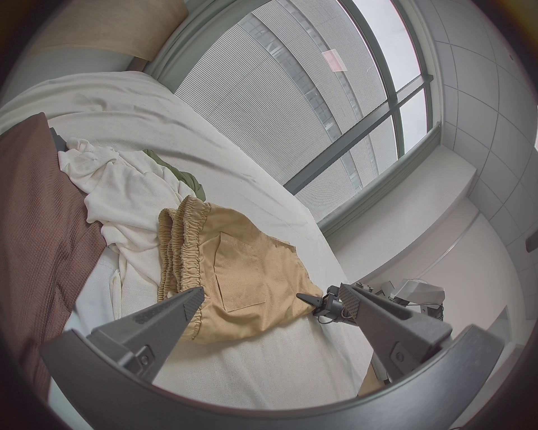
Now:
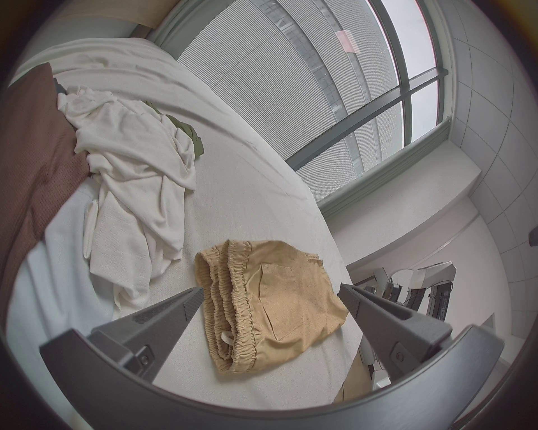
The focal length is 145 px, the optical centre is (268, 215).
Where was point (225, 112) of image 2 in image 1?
[223, 146]
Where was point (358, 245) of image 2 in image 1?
[363, 260]
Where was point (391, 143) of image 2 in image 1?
[385, 155]
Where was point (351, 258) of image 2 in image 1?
[357, 275]
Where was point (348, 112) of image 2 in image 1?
[341, 130]
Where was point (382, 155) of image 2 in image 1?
[378, 169]
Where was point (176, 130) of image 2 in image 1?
[179, 184]
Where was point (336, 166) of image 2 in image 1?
[334, 185]
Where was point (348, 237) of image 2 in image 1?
[351, 254]
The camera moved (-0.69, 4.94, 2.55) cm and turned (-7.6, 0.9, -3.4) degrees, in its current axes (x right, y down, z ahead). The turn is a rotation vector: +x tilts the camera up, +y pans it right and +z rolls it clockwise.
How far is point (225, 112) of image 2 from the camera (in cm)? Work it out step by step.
In image 1: (223, 146)
Lens distortion: too large to triangulate
Estimated depth ≈ 61.2 cm
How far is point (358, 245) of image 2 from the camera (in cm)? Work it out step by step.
In image 1: (363, 260)
Lens distortion: too large to triangulate
Estimated depth ≈ 177.3 cm
